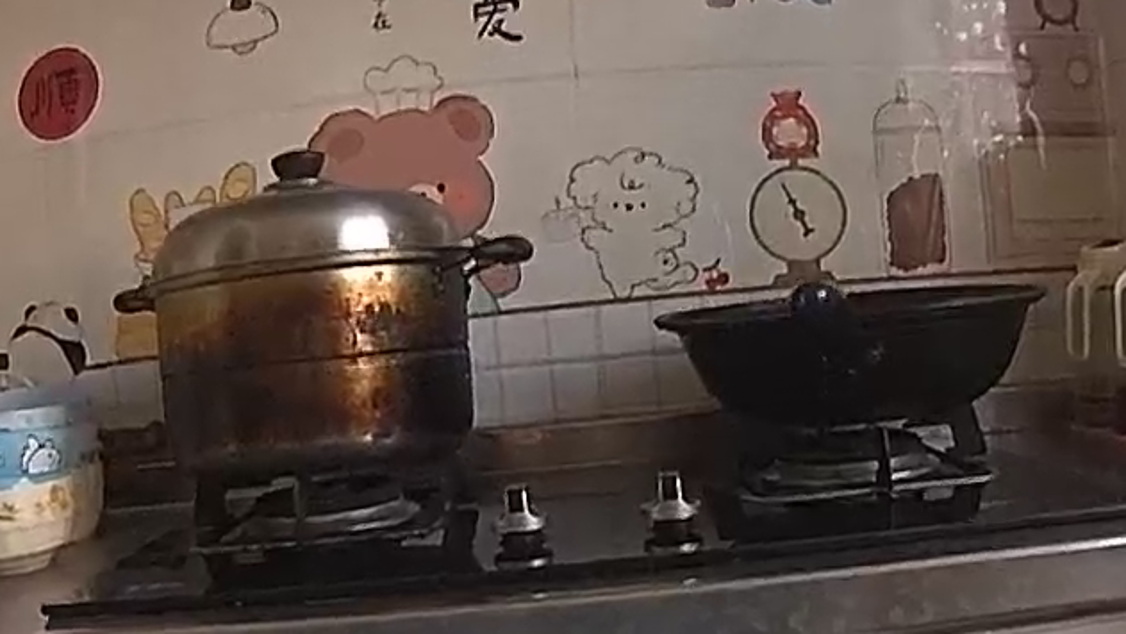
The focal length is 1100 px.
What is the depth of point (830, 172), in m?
1.133
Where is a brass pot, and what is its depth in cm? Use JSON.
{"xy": [306, 306], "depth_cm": 73.8}
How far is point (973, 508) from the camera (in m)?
0.730
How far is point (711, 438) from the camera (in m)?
1.139
